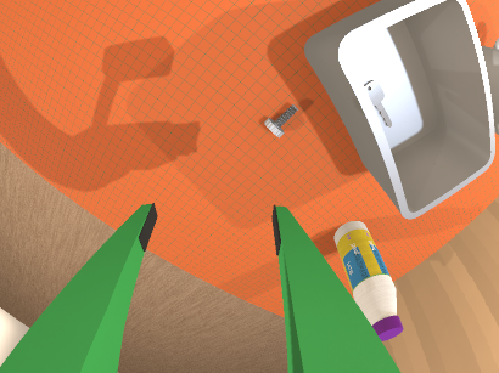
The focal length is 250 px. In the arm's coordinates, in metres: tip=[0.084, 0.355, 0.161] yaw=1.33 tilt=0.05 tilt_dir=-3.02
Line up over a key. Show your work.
Key: at (377, 99)
Where the gripper would land: (232, 111)
Offset right in the image ~ 0.131 m
Offset up in the image ~ 0.025 m
Image right, in the arm's axes = (cos(yaw), sin(yaw)) = (cos(1.33), sin(1.33)) = (0.238, 0.971)
Image up, in the arm's axes = (-sin(yaw), cos(yaw)) = (-0.971, 0.238)
Move = offset right * image right + offset up * image up = 0.131 * (0.238, 0.971) + 0.025 * (-0.971, 0.238) = (0.007, 0.133) m
Goal = tip + move = (0.084, 0.355) + (0.007, 0.133) = (0.091, 0.488) m
Distance to move = sqrt(0.007**2 + 0.133**2) = 0.133 m
Lined up already (within 0.02 m)? 0.133 >= 0.02, so no
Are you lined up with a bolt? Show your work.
Bolt: at (280, 122)
Where the gripper would land: (232, 111)
Offset right in the image ~ 0.041 m
Offset up in the image ~ -0.004 m
Image right, in the arm's axes = (cos(yaw), sin(yaw)) = (cos(1.33), sin(1.33)) = (0.238, 0.971)
Image up, in the arm's axes = (-sin(yaw), cos(yaw)) = (-0.971, 0.238)
Move = offset right * image right + offset up * image up = 0.041 * (0.238, 0.971) + (-0.004) * (-0.971, 0.238) = (0.014, 0.039) m
Goal = tip + move = (0.084, 0.355) + (0.014, 0.039) = (0.098, 0.394) m
Distance to move = sqrt(0.014**2 + 0.039**2) = 0.041 m
Lined up (within 0.02 m)? 0.041 >= 0.02, so no
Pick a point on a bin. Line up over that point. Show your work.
Bin: at (416, 91)
Where the gripper would land: (232, 111)
Offset right in the image ~ 0.177 m
Offset up in the image ~ 0.040 m
Image right, in the arm's axes = (cos(yaw), sin(yaw)) = (cos(1.33), sin(1.33)) = (0.238, 0.971)
Image up, in the arm's axes = (-sin(yaw), cos(yaw)) = (-0.971, 0.238)
Move = offset right * image right + offset up * image up = 0.177 * (0.238, 0.971) + 0.040 * (-0.971, 0.238) = (0.003, 0.181) m
Goal = tip + move = (0.084, 0.355) + (0.003, 0.181) = (0.087, 0.536) m
Distance to move = sqrt(0.003**2 + 0.181**2) = 0.181 m
Lined up already (within 0.02 m)? 0.181 >= 0.02, so no
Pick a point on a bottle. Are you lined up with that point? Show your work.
Bottle: at (369, 278)
Where the gripper would land: (232, 111)
Offset right in the image ~ 0.136 m
Offset up in the image ~ -0.125 m
Image right, in the arm's axes = (cos(yaw), sin(yaw)) = (cos(1.33), sin(1.33)) = (0.238, 0.971)
Image up, in the arm's axes = (-sin(yaw), cos(yaw)) = (-0.971, 0.238)
Move = offset right * image right + offset up * image up = 0.136 * (0.238, 0.971) + (-0.125) * (-0.971, 0.238) = (0.154, 0.102) m
Goal = tip + move = (0.084, 0.355) + (0.154, 0.102) = (0.238, 0.457) m
Distance to move = sqrt(0.154**2 + 0.102**2) = 0.185 m
Lined up (within 0.02 m)? 0.185 >= 0.02, so no
